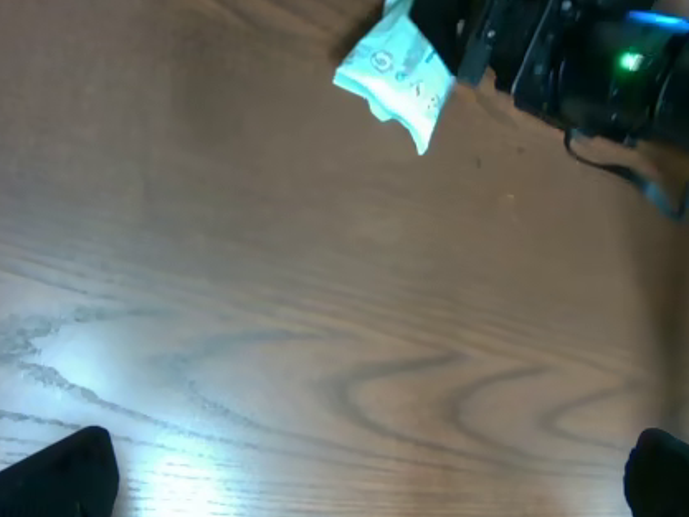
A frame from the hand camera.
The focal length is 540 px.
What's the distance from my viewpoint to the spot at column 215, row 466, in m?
The camera is separated from the spot at column 215, row 466 by 0.364 m.

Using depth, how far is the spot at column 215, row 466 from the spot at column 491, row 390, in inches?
The estimated distance from the spot at column 491, row 390 to the spot at column 215, row 466 is 8.5 in.

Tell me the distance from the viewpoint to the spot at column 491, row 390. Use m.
Measured from the camera, the spot at column 491, row 390 is 0.424 m away.

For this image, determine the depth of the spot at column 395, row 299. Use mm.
The spot at column 395, row 299 sits 390 mm from the camera.

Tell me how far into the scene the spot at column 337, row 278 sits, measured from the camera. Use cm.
Relative to the camera, the spot at column 337, row 278 sits at a depth of 37.5 cm.

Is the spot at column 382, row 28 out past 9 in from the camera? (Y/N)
Y

